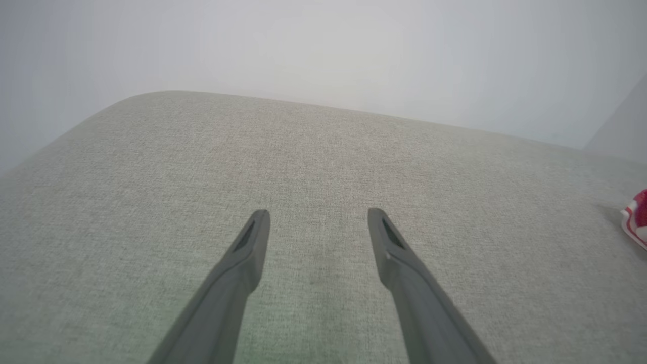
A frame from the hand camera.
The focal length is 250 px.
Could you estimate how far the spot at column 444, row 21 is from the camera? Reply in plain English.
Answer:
The distance from the camera to the spot at column 444, row 21 comes out to 46.0 centimeters.
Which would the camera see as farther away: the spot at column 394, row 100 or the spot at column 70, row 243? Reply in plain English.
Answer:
Out of the spot at column 394, row 100 and the spot at column 70, row 243, the one further from the camera is the spot at column 394, row 100.
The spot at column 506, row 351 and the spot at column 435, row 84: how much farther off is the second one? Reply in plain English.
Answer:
Relative to the spot at column 506, row 351, the spot at column 435, row 84 is further back by 39.4 centimeters.
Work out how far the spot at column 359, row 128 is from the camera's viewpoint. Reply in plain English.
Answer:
Along the camera's viewing axis, the spot at column 359, row 128 is 32.9 centimeters out.
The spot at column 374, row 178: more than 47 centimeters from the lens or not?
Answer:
nope
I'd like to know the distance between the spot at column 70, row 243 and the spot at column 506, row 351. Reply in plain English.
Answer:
Measured in 3D, the distance from the spot at column 70, row 243 to the spot at column 506, row 351 is 29.0 centimeters.
